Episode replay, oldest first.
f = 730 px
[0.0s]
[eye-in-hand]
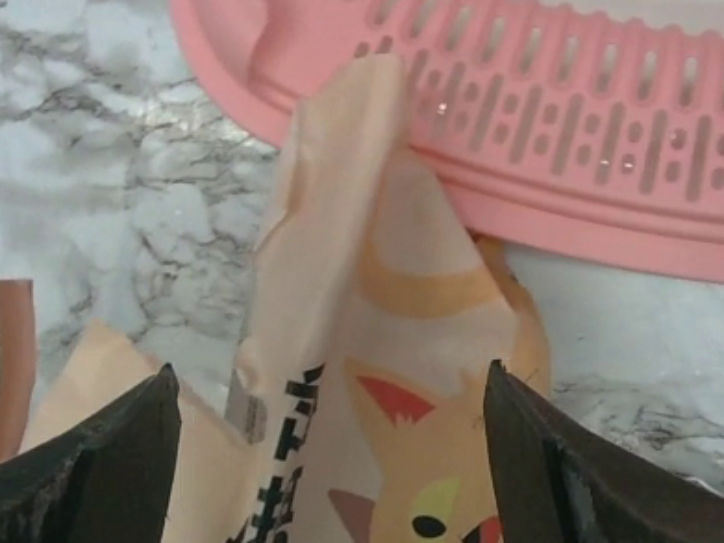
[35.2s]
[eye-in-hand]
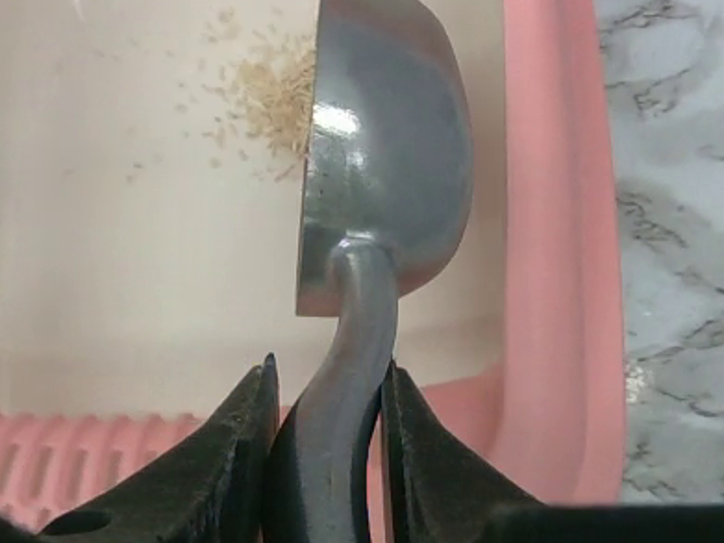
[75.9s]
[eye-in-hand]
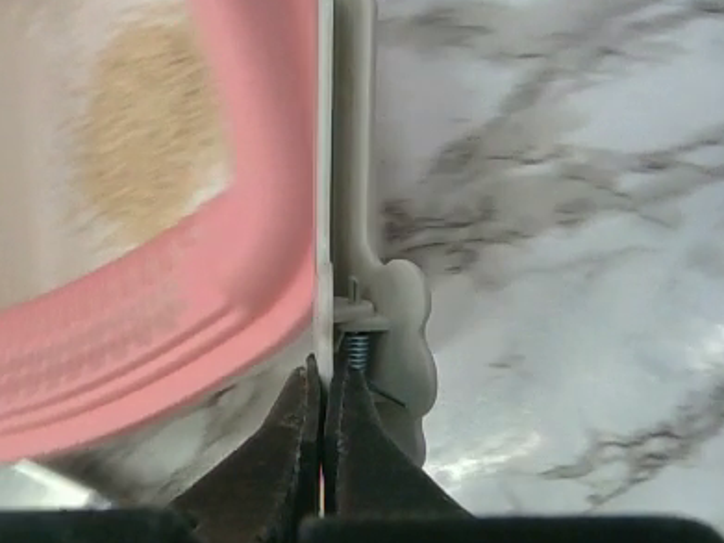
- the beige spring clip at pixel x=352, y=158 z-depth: 0.152 metres
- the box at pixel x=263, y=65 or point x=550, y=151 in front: the box at pixel x=263, y=65
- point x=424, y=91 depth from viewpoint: 0.362 metres
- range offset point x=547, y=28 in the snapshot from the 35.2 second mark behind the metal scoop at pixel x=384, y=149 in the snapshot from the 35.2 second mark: 0.034 metres
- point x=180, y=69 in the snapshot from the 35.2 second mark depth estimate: 0.352 metres
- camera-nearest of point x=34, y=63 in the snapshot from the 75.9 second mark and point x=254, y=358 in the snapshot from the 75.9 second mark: point x=254, y=358 in the snapshot from the 75.9 second mark
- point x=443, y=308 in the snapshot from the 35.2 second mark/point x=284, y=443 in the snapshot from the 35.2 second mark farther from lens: point x=443, y=308 in the snapshot from the 35.2 second mark
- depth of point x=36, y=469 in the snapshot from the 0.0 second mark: 0.092 metres
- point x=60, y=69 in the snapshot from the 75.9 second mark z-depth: 0.494 metres
